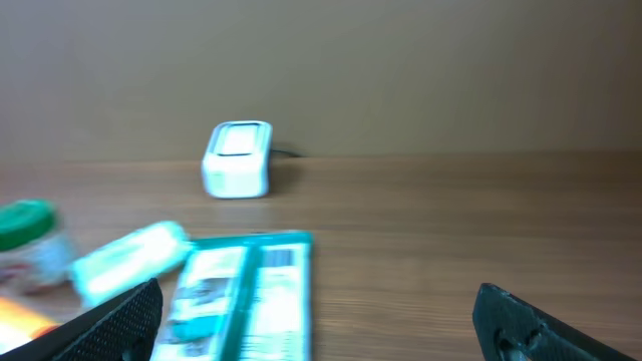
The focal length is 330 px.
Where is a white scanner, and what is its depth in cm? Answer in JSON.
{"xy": [237, 151], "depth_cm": 50.5}
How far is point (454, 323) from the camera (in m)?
0.287
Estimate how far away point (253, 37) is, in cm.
54.6
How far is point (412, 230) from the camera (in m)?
0.410
